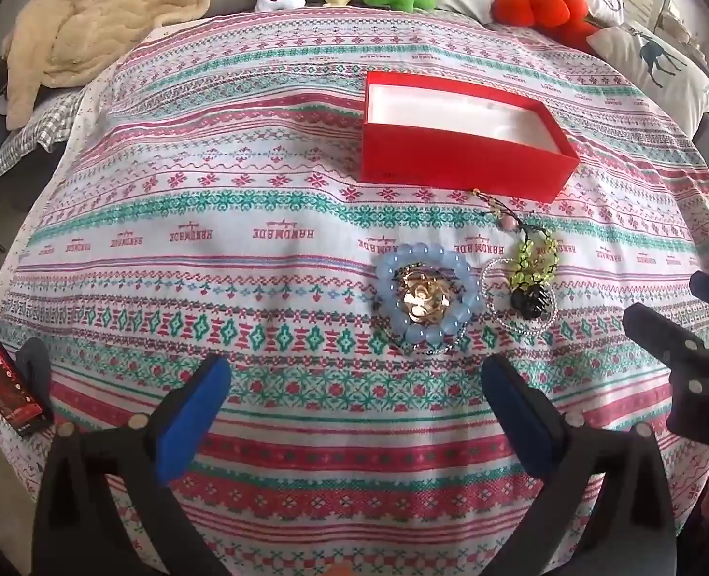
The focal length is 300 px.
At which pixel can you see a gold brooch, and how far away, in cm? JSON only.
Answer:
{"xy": [421, 299], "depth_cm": 17.9}

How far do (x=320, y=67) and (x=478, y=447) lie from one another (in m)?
0.389

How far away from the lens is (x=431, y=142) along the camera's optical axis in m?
0.182

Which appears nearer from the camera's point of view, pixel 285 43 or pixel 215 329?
pixel 215 329

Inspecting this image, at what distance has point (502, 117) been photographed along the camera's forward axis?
21.5 cm

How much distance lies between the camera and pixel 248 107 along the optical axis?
25.1 cm

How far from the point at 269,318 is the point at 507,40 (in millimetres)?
561

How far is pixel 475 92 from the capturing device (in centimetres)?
21.4

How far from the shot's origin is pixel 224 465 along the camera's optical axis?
4.87 inches

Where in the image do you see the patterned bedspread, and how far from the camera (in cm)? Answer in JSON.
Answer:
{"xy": [221, 259], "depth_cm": 18.2}

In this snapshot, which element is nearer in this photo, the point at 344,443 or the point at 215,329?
the point at 344,443

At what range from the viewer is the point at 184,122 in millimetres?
253

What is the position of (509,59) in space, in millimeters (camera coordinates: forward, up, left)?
(315, 356, -246)

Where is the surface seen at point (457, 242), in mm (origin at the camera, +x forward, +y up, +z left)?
(201, 32, -73)

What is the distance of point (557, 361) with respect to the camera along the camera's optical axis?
0.520 feet

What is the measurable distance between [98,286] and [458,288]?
0.268 meters

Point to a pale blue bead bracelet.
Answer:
[384, 278]

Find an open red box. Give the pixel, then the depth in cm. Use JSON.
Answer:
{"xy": [463, 162], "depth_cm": 19.5}

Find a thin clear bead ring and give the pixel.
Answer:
[490, 267]

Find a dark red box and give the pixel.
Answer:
(8, 384)

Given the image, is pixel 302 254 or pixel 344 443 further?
pixel 302 254

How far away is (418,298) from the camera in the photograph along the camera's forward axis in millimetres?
179

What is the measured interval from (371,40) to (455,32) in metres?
0.149
